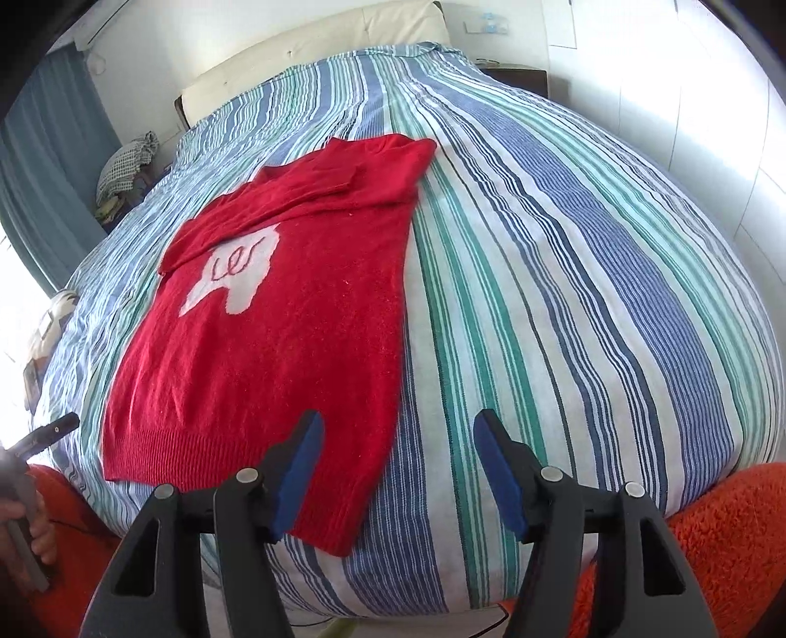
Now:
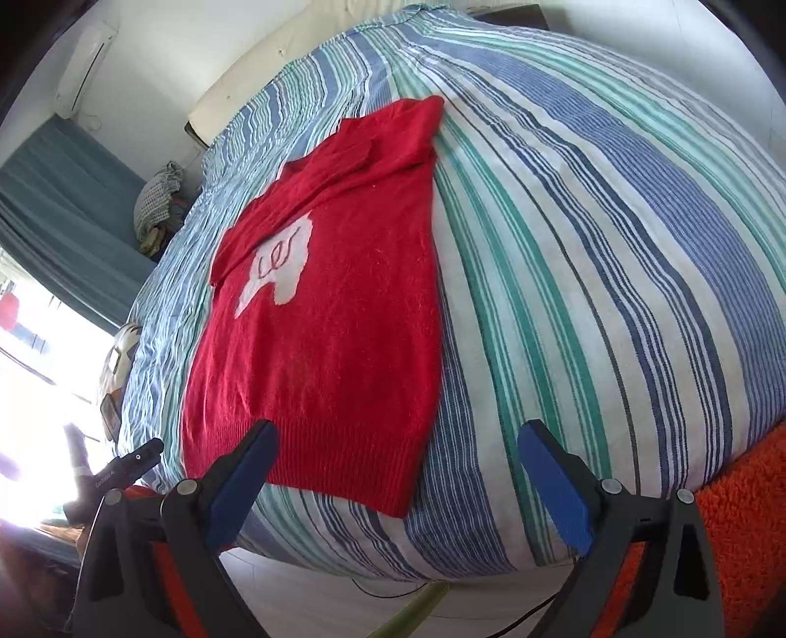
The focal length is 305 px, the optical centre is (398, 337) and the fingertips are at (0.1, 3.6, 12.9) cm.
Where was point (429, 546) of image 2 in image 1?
[366, 585]
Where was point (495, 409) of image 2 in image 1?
[448, 461]
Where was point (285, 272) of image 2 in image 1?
[241, 280]
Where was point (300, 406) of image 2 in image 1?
[241, 427]
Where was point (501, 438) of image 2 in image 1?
[453, 490]
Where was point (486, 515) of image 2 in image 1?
[429, 560]
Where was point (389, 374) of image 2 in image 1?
[343, 411]
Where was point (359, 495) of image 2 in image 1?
[298, 530]
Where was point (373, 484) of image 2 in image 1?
[315, 520]
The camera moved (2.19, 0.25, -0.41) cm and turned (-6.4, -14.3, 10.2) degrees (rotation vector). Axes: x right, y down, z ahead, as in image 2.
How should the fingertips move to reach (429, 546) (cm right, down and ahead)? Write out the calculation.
Match in image 1: (366, 585)
Lens distortion: large, but it has little effect on this depth
With the camera's turn undone = (366, 585) rotated by (6.4, 14.3, -10.2) degrees = (481, 533)
Parallax in x = 481 − 429 = 52 px
Pixels from centre = 481 − 398 = 83 px
Depth = (focal length × move right − pixels from centre × move ahead) ÷ parallax = (305 × 2.19 − 83 × (-0.41)) ÷ 52 = (667.95 − (-34.03)) ÷ 52 = 701.98 ÷ 52 = 13.5 cm
Right of the camera ≈ 1.6 cm
Down from the camera ≈ 11.2 cm
Offset = (right, down, depth) − fingertips = (1.6, 11.2, 13.5) − (0.1, 3.6, 12.9) = (1.5, 7.6, 0.6) cm
Would the fingertips close on that exact spot? no
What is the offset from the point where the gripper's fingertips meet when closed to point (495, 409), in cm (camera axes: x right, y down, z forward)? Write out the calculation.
Match in image 1: (448, 461)
Lens distortion: small
With the camera's turn undone = (448, 461) rotated by (6.4, 14.3, -10.2) degrees = (547, 413)
Parallax in x = 547 − 495 = 52 px
Pixels from centre = 547 − 398 = 149 px
Depth = (focal length × move right − pixels from centre × move ahead) ÷ parallax = (305 × 2.19 − 149 × (-0.41)) ÷ 52 = (667.95 − (-61.09)) ÷ 52 = 729.04 ÷ 52 = 14.0 cm
Right of the camera ≈ 4.7 cm
Down from the camera ≈ 3.5 cm
Offset = (right, down, depth) − fingertips = (4.7, 3.5, 14.0) − (0.1, 3.6, 12.9) = (4.6, -0.1, 1.1) cm
Would the fingertips close on that exact spot? maybe
